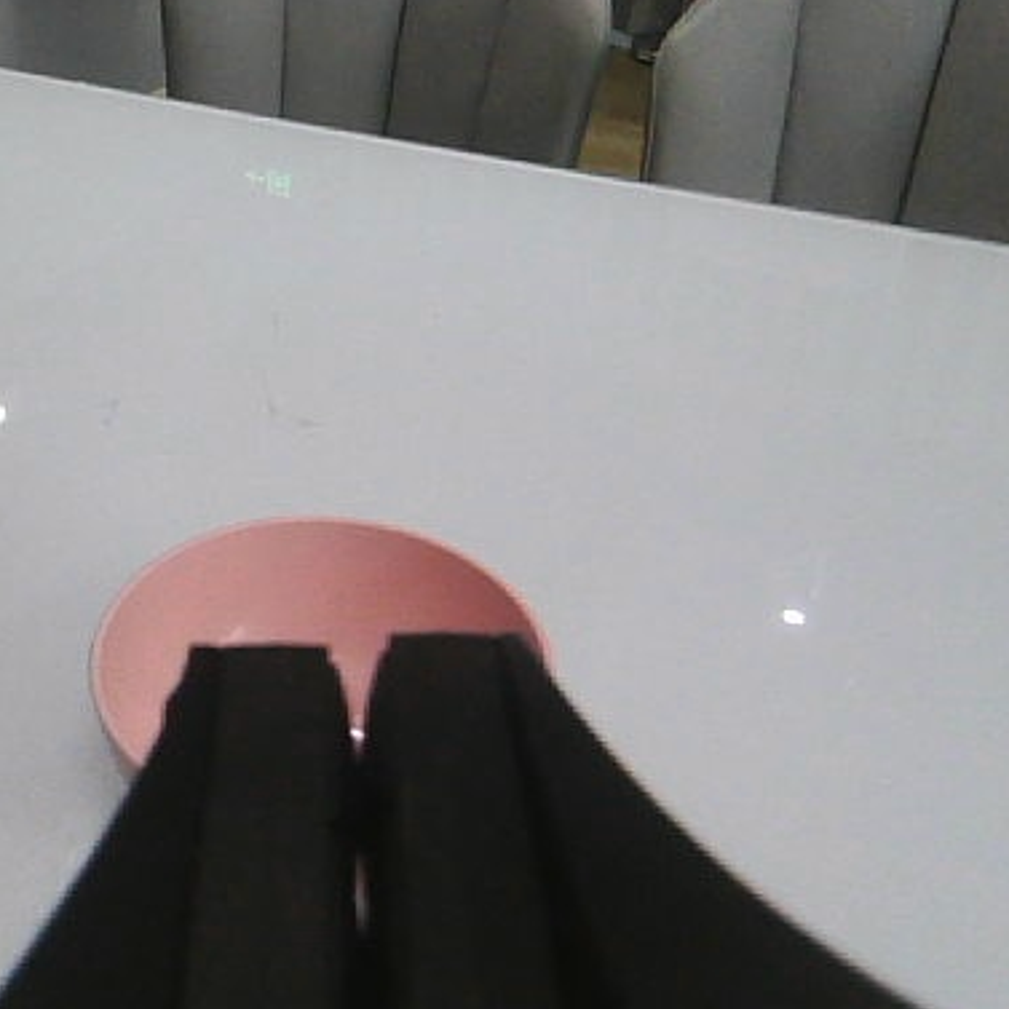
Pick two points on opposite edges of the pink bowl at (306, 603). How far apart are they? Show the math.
Physical size ≈ 13.1 cm
Edges: (92, 661), (512, 593)
Size in pixels = √((512 - 92)² + (661 - 593)²) = 425 px
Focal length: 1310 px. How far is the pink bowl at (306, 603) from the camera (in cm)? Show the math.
Depth = focal length × physical size / size in pixels = 1310 × 13.1 / 425 = 40.4 cm
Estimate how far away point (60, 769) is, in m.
0.419
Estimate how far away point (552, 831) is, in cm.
8.2
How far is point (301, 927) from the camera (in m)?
0.076
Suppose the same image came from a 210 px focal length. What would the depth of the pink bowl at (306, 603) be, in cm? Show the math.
Depth = focal length × physical size / size in pixels = 210 × 13.1 / 425 = 6.5 cm
